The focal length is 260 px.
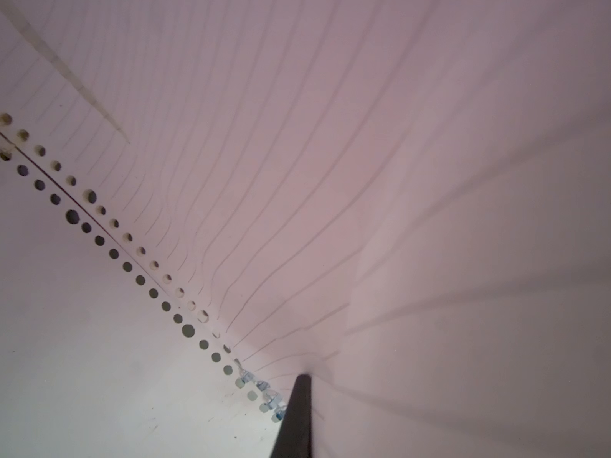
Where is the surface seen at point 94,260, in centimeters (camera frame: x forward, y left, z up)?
(16.8, 13.3, -1.9)

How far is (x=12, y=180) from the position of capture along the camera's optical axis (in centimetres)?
15.2

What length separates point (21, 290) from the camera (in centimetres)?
15.4

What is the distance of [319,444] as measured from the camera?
0.204ft

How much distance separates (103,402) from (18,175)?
0.451 ft

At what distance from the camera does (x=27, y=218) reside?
6.15 inches

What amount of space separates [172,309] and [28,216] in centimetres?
9.4

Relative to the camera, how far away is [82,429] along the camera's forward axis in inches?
6.44

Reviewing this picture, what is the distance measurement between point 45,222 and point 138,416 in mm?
129

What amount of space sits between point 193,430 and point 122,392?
0.056 m

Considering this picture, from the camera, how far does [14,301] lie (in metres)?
0.152

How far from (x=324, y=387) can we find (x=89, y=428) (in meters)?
0.169

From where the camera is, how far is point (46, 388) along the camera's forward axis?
6.21 inches

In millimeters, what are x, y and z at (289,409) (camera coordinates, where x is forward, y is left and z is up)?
(74, 5, -50)

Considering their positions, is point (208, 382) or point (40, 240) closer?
point (40, 240)

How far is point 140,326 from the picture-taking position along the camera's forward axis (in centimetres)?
17.5

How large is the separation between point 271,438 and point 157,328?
119 mm

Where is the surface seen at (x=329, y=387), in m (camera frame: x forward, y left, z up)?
(0.103, -0.010, -0.061)

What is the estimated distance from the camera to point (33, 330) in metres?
0.156
